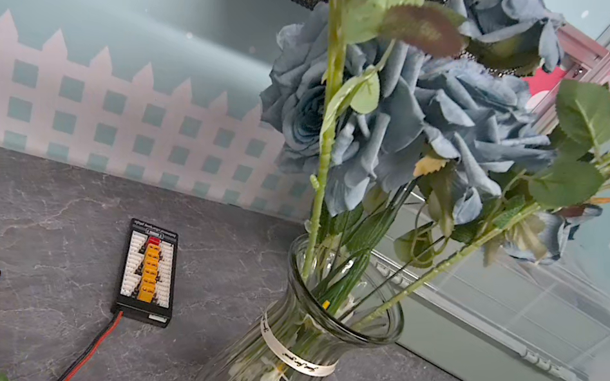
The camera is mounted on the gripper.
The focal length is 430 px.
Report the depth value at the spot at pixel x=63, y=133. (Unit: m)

It's 0.590 m away.

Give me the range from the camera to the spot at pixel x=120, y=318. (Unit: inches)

I'd say 16.9 in.

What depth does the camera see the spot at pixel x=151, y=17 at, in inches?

Close to 22.2 in.

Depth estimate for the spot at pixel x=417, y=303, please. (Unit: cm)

63.9 cm, roughly.

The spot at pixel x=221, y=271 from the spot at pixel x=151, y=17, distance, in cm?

Around 33.4 cm, point to point.

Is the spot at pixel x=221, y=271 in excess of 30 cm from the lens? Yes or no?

yes

